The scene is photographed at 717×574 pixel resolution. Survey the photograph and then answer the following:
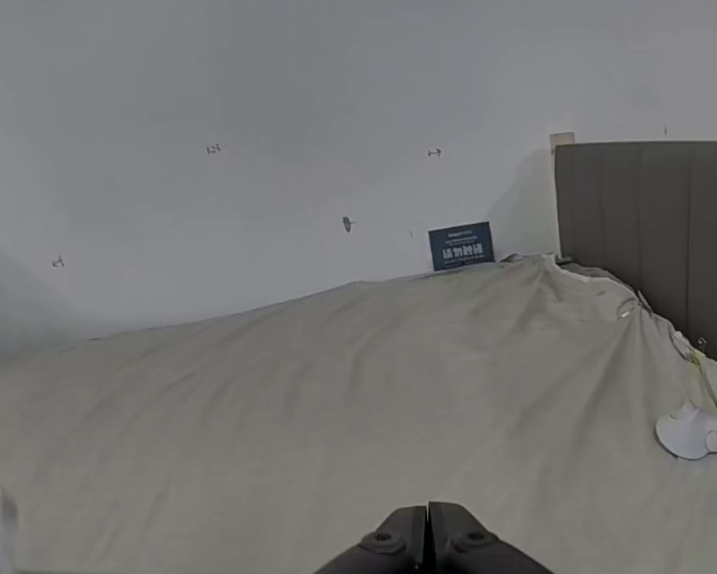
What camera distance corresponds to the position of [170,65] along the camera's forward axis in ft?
3.951

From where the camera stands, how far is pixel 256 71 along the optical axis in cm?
120.5

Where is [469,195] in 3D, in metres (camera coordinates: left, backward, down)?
(-0.306, -1.268, -0.260)

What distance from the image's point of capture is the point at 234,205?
1307 millimetres

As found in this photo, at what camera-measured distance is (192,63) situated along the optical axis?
120.2 centimetres

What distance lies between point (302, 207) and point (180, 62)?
56.7 cm

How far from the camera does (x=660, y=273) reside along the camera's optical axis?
0.646 meters

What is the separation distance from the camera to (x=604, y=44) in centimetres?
112.2

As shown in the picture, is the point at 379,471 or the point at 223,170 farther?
the point at 223,170

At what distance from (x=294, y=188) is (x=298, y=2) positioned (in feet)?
1.731

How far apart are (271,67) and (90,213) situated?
71.3 centimetres

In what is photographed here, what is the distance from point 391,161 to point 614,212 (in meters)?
0.642

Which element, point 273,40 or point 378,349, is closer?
point 378,349

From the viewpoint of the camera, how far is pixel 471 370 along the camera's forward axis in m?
0.670

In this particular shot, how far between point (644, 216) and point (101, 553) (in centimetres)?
92.6

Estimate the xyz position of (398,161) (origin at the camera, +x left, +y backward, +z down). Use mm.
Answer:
(-104, -1255, -347)

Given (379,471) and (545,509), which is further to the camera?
(379,471)

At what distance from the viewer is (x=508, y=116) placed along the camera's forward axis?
1.203 m

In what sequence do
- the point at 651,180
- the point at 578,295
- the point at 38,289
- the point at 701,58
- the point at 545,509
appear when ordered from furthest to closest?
the point at 38,289 > the point at 701,58 > the point at 578,295 > the point at 651,180 > the point at 545,509

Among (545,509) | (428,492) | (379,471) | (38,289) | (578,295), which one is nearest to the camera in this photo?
(545,509)

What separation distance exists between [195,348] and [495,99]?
1.011m

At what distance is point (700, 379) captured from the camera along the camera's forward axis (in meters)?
0.470

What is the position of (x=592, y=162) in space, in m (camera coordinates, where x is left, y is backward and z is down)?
(-0.487, -0.882, -0.272)
